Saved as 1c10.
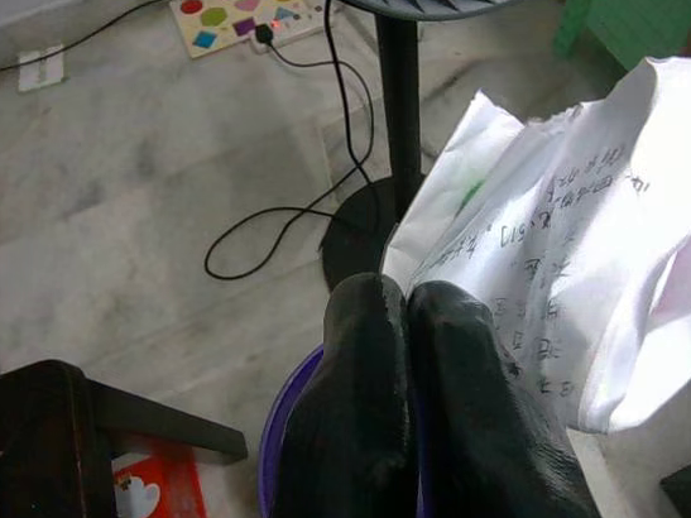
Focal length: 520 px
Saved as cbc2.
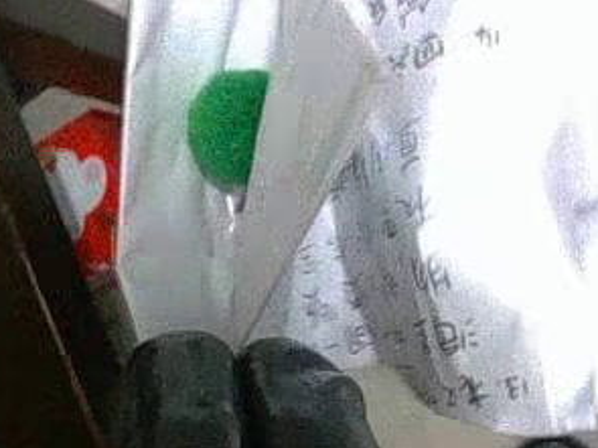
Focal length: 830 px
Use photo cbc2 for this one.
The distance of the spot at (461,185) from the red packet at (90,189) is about 541mm.
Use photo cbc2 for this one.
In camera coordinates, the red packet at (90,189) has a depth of 616mm.
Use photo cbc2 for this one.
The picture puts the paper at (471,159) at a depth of 106mm.
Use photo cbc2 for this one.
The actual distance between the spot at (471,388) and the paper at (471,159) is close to 28mm.
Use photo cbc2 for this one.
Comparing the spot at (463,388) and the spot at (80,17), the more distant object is the spot at (80,17).
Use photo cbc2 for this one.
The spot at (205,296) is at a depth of 124mm.
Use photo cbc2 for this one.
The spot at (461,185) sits 106mm from the camera.
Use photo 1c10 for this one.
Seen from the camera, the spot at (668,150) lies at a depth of 92mm.
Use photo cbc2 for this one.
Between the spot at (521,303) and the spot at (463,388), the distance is 13mm.
